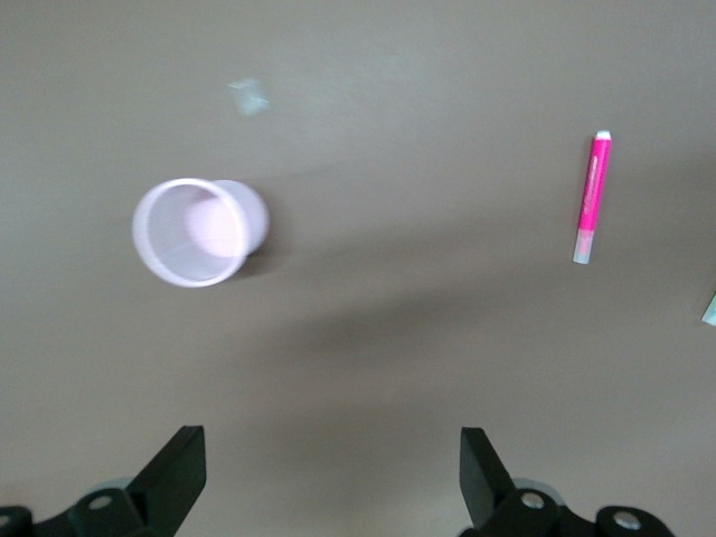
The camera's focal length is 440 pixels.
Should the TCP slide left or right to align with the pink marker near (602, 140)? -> Right
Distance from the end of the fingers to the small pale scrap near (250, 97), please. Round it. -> 34 cm
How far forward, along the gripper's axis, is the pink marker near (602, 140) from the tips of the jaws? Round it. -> 27 cm
